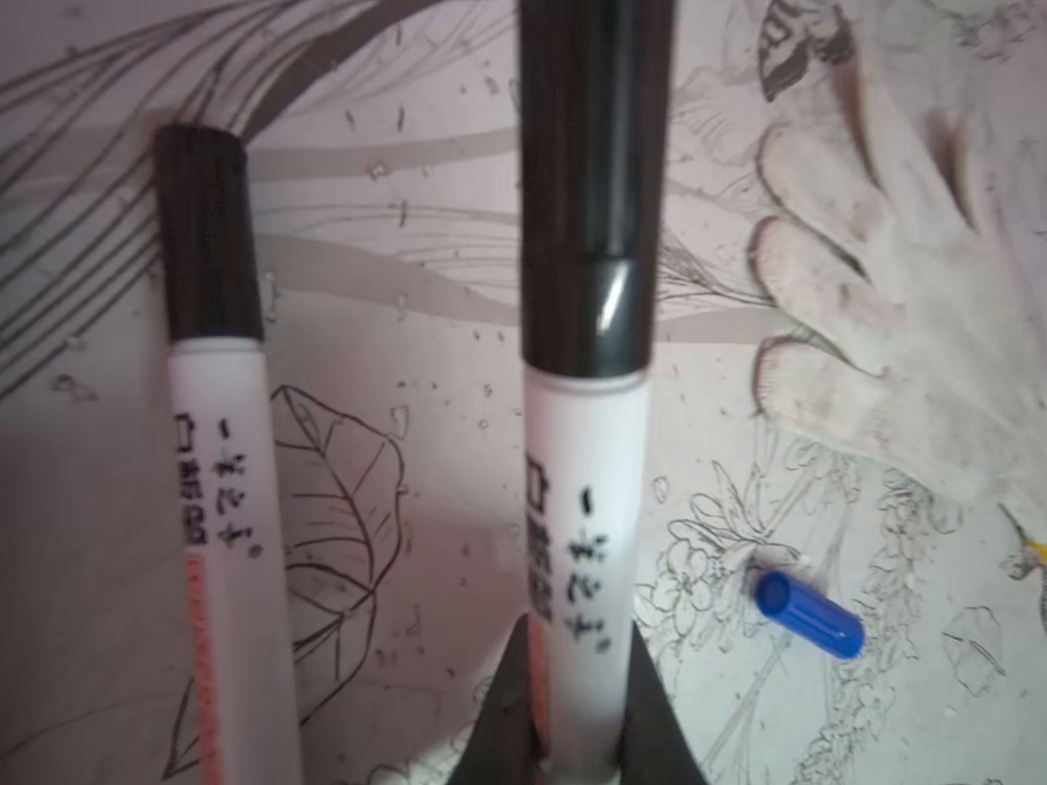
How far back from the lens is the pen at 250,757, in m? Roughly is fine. ~0.08 meters.
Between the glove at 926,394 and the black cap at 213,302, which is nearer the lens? The black cap.
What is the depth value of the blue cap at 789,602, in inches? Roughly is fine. ~5 inches.
